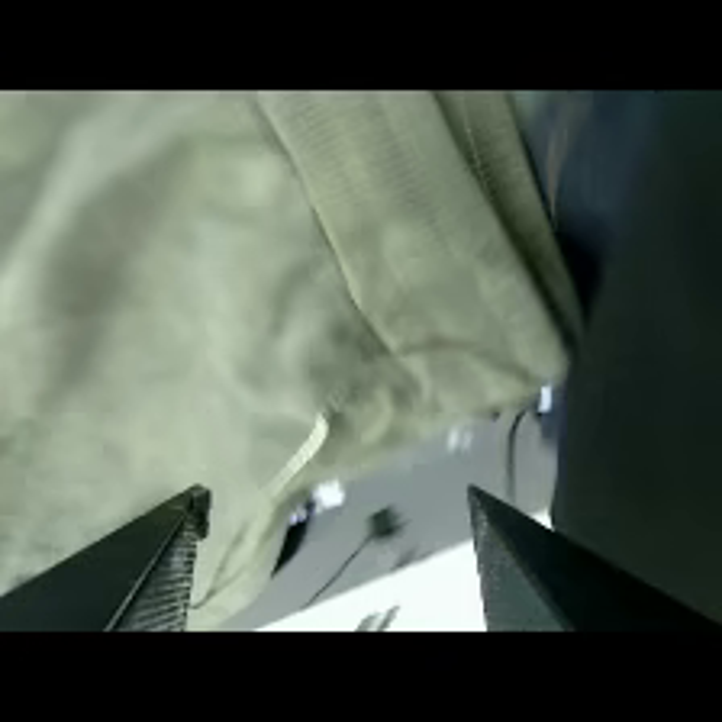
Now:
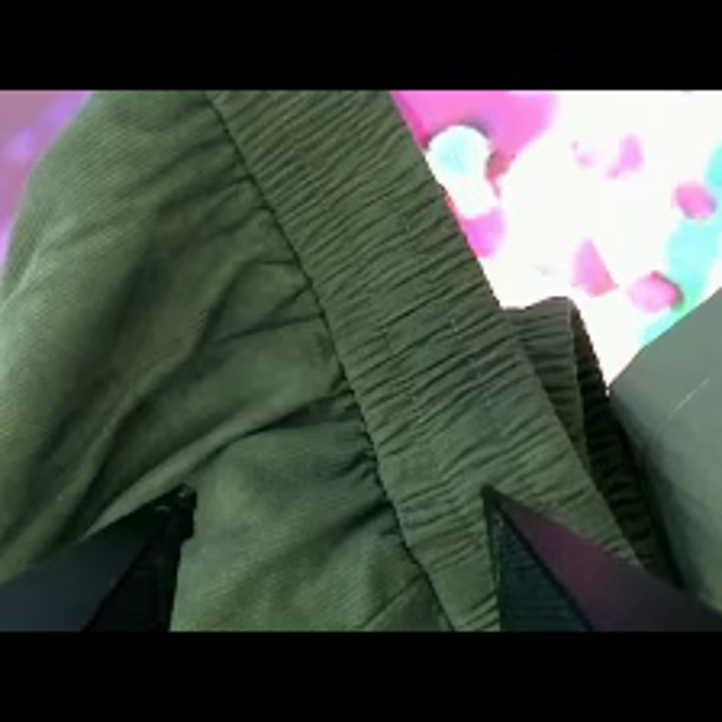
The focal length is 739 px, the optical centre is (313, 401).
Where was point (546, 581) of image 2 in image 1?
on the gripper
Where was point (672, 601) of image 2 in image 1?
on the gripper
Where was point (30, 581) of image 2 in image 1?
on the gripper
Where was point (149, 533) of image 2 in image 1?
on the gripper
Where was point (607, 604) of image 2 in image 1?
on the gripper
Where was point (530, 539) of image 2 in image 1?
on the gripper
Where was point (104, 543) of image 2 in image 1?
on the gripper
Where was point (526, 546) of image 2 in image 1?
on the gripper
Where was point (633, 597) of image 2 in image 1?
on the gripper
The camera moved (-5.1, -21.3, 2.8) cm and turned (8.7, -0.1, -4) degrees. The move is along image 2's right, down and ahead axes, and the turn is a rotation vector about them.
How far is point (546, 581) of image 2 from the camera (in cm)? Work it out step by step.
Same point in image 1: it moves with the camera, so can't triangulate
Depth: about 13.0 cm
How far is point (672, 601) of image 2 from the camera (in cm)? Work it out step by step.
Same point in image 1: it moves with the camera, so can't triangulate
Depth: about 11.2 cm
